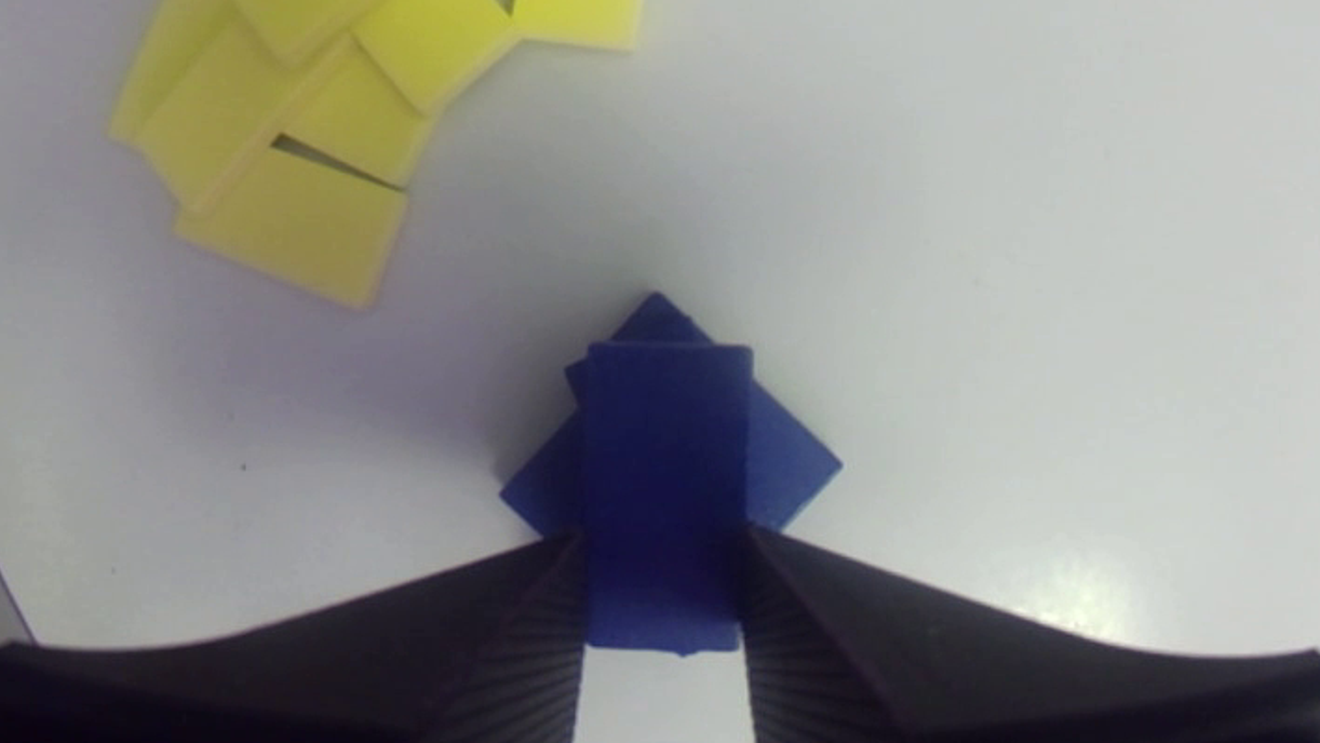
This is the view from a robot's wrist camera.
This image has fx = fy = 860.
<question>Hey, how wide's the blue brick?
a. 4.0 centimeters b. 2.5 centimeters c. 6.3 centimeters</question>
<answer>b.</answer>
<question>How long does the blue brick measure from end to end?
a. 15.9 centimeters b. 2.8 centimeters c. 4.9 centimeters d. 8.9 centimeters</question>
<answer>c.</answer>
<question>What is the depth value of the blue brick?
a. 13.1 centimeters b. 6.4 centimeters</question>
<answer>a.</answer>
